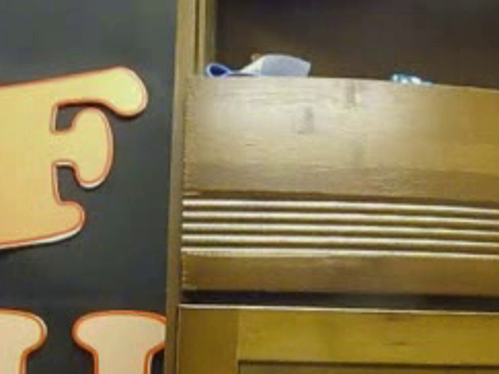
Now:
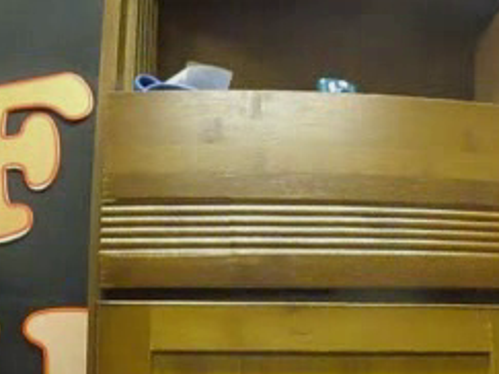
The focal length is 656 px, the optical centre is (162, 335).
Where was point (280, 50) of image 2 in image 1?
[343, 47]
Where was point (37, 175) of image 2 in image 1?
[89, 172]
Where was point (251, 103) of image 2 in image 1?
[344, 93]
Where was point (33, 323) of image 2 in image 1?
[84, 327]
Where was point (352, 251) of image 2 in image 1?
[455, 254]
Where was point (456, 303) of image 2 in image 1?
out of view
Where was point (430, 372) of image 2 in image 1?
out of view
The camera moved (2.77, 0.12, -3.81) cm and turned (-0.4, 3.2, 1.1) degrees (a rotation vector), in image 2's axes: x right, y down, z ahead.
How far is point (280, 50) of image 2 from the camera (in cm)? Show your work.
Same point in image 1: (343, 47)
Lens distortion: too large to triangulate
Estimated depth ≈ 84.3 cm
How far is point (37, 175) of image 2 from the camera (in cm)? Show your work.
Same point in image 1: (89, 172)
Lens distortion: too large to triangulate
Estimated depth ≈ 95.4 cm
